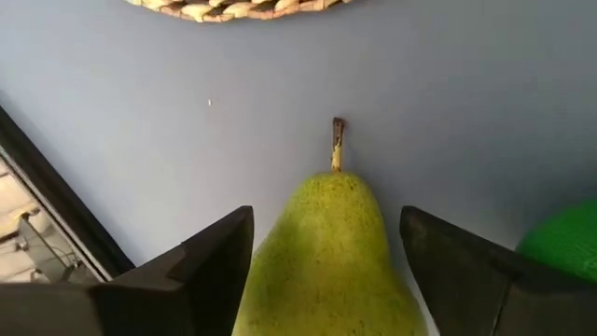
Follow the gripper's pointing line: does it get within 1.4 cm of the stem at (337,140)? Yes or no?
no
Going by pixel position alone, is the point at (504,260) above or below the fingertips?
below
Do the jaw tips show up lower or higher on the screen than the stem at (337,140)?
lower
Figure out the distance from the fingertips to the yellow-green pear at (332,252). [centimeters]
approx. 2.4 cm
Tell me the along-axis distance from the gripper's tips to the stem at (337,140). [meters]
approx. 0.009 m
